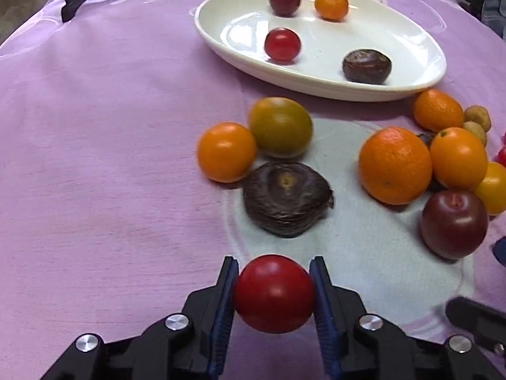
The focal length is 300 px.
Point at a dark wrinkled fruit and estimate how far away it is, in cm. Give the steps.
Location: (286, 196)
Opposite edges: (258, 167), (313, 225)
Size in pixels = sqrt((313 - 258)^2 + (225 - 167)^2) = 80 px
Actual size ≈ 4.2 cm
Distance = focal length * actual size / size in pixels = 300 * 4.2 / 80 = 15.8 cm
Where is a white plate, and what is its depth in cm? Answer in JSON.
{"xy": [234, 20], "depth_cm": 29.0}
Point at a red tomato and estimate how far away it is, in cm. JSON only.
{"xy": [275, 290], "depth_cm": 9.8}
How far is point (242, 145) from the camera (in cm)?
16.4
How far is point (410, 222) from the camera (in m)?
0.169
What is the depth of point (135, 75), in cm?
24.0
